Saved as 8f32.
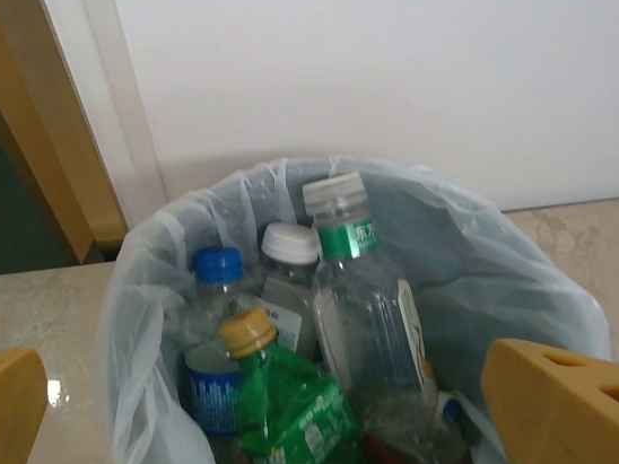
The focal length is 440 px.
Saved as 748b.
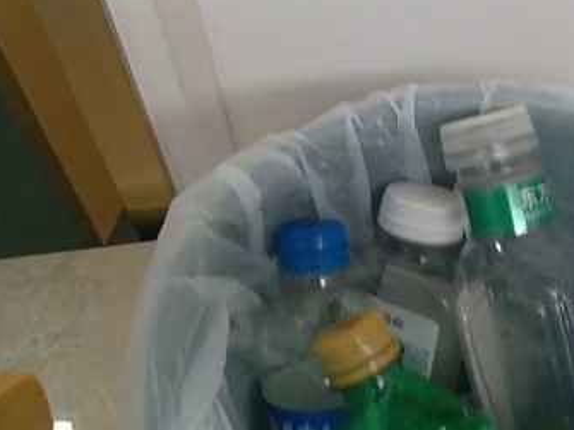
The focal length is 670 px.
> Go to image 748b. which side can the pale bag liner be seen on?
left
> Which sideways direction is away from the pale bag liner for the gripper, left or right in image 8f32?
right
